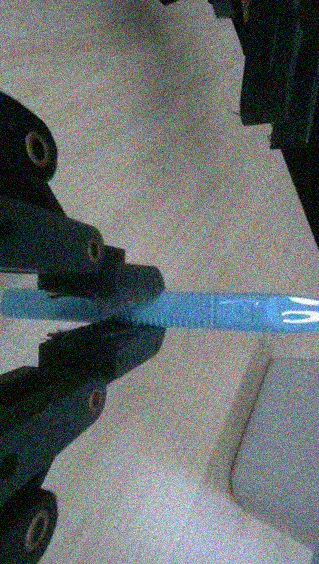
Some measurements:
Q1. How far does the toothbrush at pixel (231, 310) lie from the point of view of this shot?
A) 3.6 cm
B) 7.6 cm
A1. B)

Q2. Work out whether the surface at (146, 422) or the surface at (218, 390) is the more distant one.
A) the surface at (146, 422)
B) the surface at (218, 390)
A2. B)

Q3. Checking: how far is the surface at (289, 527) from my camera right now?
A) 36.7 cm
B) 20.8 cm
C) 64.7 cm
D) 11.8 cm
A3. B)

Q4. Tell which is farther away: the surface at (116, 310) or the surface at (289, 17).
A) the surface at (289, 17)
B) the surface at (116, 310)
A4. A)

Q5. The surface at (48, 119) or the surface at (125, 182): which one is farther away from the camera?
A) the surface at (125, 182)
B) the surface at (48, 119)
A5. A)

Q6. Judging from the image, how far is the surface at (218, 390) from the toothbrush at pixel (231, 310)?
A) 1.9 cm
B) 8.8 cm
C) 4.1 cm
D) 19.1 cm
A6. D)

